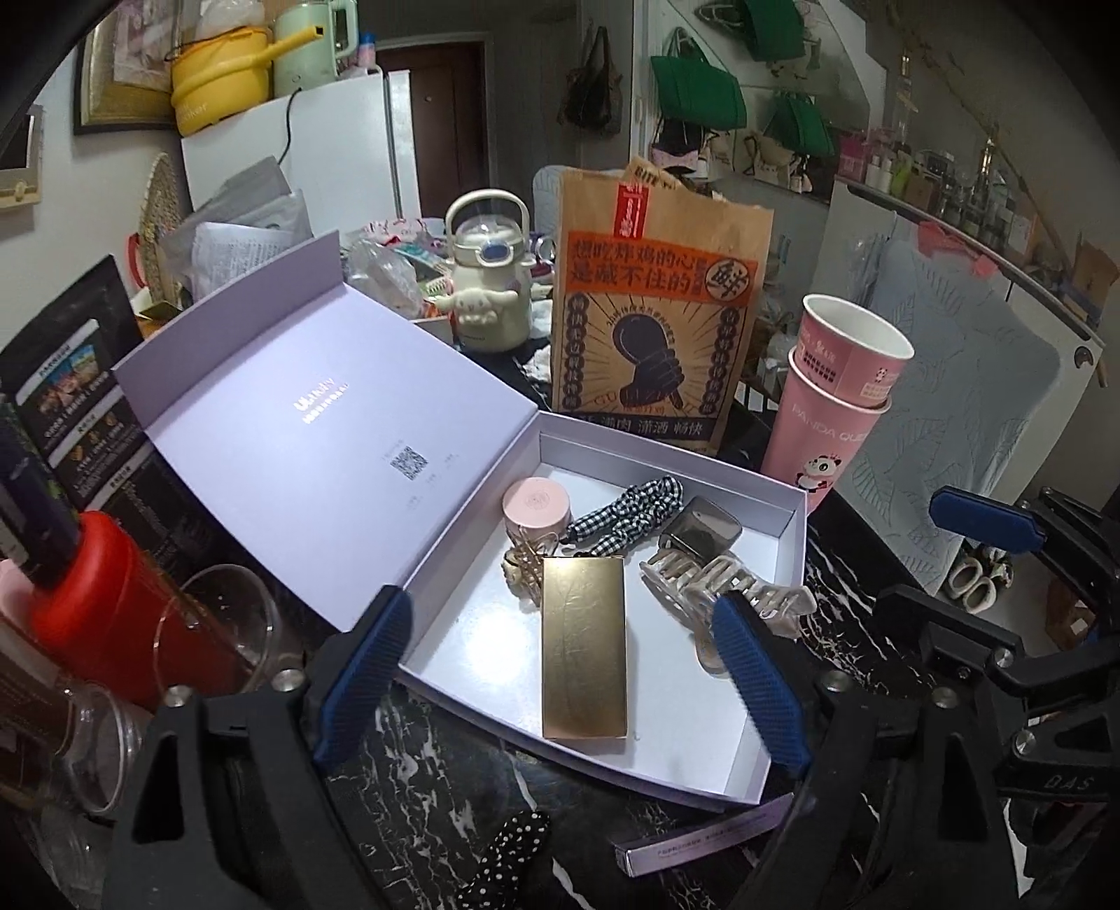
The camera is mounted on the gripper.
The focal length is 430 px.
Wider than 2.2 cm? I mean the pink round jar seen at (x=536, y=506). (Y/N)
Y.
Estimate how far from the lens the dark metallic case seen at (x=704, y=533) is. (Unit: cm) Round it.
29 cm.
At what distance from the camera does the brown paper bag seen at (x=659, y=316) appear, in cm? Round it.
30 cm.
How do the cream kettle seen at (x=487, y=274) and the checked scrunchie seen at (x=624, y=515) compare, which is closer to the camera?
The checked scrunchie.
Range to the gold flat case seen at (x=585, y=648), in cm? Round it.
21 cm.
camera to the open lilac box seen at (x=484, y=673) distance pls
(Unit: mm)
251 mm.
